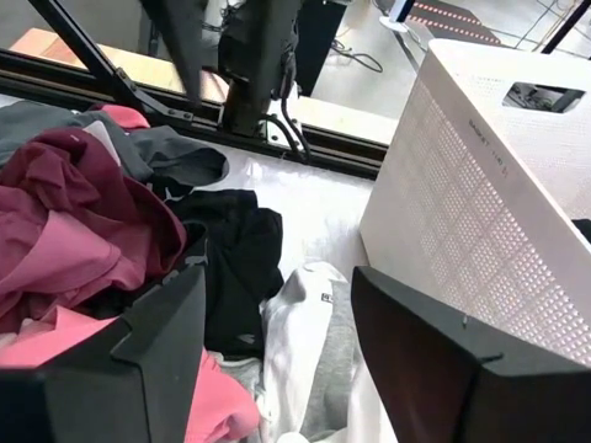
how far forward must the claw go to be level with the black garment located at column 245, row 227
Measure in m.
Around 0.259 meters.

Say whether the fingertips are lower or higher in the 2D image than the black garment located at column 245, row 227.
Lower.

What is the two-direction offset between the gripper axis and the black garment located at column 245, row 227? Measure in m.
Left 0.006 meters / down 0.085 meters.

